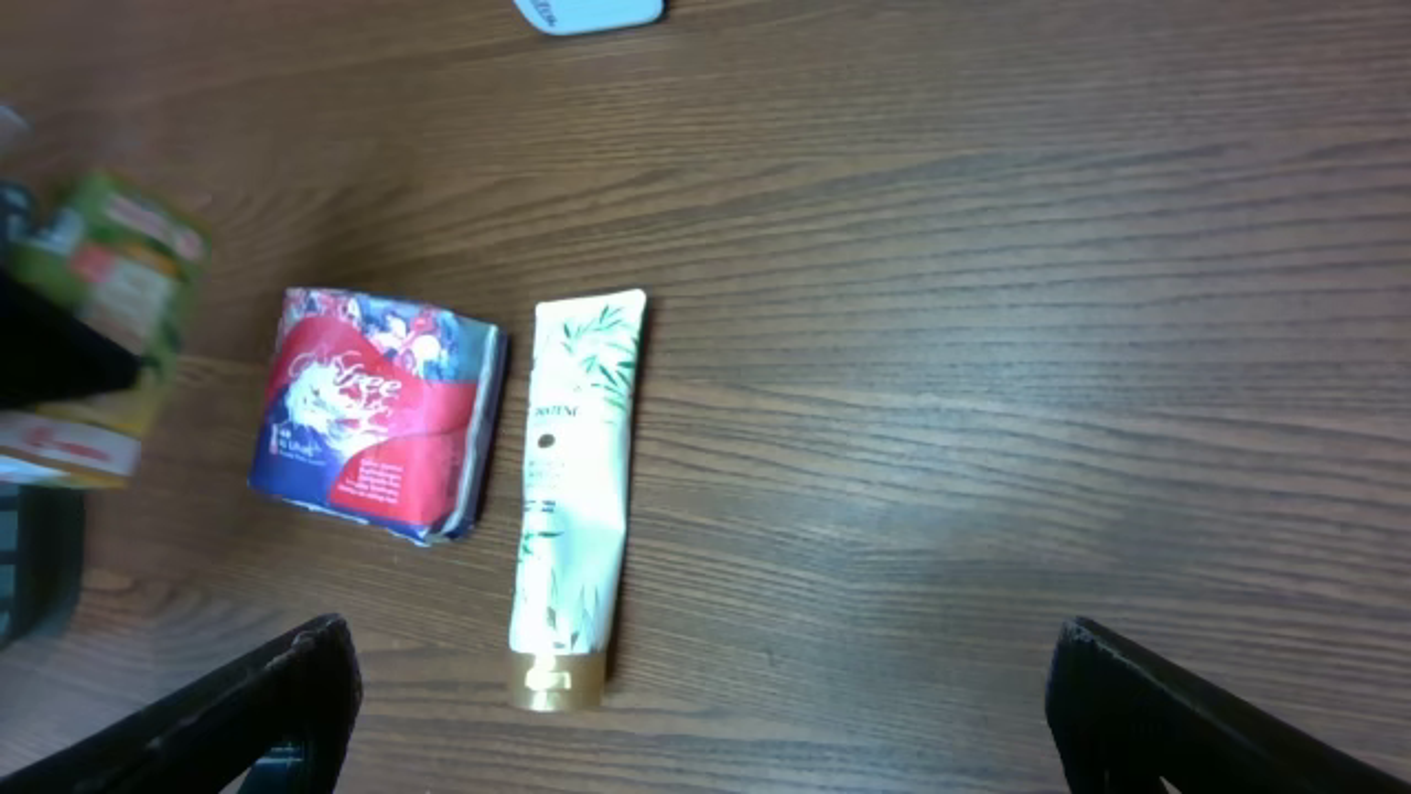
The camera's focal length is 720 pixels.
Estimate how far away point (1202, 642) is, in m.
0.29
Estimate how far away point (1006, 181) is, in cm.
34.4
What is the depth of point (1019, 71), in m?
0.35
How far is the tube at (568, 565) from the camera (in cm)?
36.3
